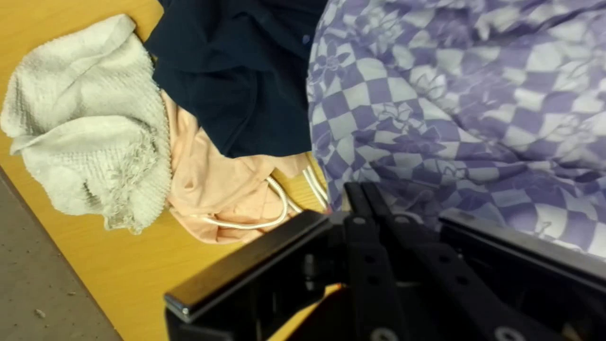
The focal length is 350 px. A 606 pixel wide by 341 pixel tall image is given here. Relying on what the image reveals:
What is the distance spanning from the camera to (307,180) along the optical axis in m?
0.406

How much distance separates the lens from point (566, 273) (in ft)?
0.320

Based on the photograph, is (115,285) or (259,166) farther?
(115,285)

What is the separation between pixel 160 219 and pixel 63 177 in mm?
130

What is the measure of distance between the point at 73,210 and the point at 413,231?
1.330 feet

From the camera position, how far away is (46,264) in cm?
48.0

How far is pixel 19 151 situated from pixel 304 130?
29.1cm

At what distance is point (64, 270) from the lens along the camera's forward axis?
1.650ft

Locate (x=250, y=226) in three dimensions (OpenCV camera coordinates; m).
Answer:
(-0.064, 0.068, 0.425)

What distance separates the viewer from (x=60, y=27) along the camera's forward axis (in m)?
0.374

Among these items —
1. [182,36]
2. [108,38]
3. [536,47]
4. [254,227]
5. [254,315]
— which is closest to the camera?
[254,315]

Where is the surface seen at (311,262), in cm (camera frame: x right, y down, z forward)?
(0.3, 2.9, 10.9)

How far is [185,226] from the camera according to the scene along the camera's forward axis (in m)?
0.423

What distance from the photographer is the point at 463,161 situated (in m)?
0.161

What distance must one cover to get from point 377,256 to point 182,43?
0.866ft

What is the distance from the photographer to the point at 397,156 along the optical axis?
169 millimetres

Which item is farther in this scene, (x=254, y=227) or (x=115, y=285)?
(x=115, y=285)

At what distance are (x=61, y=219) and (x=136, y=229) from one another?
164mm

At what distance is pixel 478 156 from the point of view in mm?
161

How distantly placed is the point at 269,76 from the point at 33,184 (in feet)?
1.225

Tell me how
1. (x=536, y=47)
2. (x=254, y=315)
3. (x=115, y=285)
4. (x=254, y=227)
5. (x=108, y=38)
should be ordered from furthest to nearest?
(x=115, y=285), (x=254, y=227), (x=108, y=38), (x=536, y=47), (x=254, y=315)

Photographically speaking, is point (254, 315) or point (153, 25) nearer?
point (254, 315)

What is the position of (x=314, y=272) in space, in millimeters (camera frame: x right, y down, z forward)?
(4, 33, 114)
